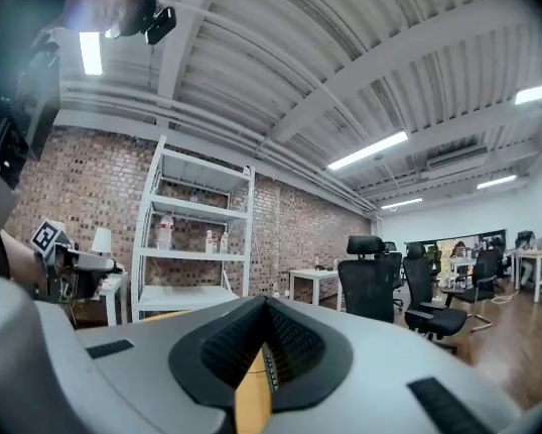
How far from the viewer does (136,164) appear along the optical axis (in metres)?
1.38

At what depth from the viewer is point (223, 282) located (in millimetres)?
1719

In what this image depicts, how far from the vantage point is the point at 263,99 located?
1651 millimetres

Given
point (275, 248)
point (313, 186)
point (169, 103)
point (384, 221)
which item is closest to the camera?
point (169, 103)

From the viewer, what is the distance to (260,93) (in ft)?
5.13

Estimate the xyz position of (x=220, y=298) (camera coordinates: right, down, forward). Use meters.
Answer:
(-0.460, 0.732, 1.240)

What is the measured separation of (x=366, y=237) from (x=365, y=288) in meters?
0.41

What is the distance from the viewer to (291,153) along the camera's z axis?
2152mm

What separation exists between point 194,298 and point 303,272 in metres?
1.66

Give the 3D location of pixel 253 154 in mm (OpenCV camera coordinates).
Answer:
(-278, -983, 2321)

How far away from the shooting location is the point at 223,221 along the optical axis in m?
1.82

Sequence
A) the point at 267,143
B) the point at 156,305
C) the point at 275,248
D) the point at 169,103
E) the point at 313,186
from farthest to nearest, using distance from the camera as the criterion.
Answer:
1. the point at 313,186
2. the point at 275,248
3. the point at 267,143
4. the point at 169,103
5. the point at 156,305

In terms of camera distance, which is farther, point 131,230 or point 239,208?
point 239,208

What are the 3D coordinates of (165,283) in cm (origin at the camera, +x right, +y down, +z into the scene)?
(-114.3, 71.0, 138.0)

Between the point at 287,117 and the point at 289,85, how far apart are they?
1.386 ft

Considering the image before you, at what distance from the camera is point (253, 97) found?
1.62m

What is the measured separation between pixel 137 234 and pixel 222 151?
1590 mm

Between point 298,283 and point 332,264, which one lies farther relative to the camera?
point 332,264

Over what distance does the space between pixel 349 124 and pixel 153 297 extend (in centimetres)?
304.9

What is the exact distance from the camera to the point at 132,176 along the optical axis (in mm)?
1342

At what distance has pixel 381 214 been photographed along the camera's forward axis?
389.0 cm

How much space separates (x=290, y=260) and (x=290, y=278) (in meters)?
0.28

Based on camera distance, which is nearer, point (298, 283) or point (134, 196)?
point (134, 196)
